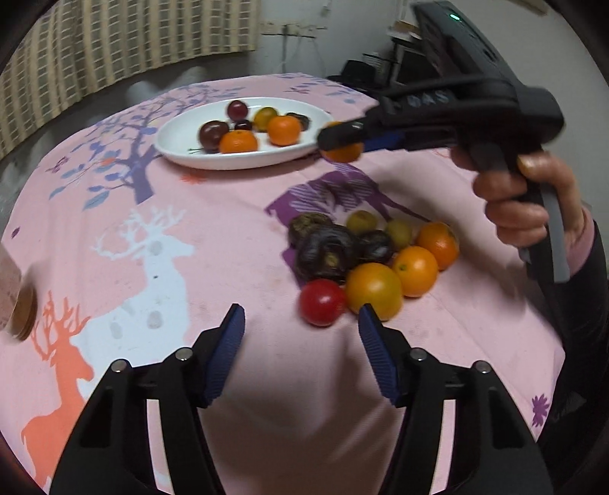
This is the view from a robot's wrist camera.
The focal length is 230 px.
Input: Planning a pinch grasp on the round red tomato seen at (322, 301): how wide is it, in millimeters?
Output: Approximately 29 millimeters.
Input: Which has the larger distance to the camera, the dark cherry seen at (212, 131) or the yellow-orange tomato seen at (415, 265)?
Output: The dark cherry.
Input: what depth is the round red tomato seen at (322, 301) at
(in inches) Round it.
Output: Approximately 5 inches.
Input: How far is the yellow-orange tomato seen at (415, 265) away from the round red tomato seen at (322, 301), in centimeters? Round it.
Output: Approximately 7 centimeters.
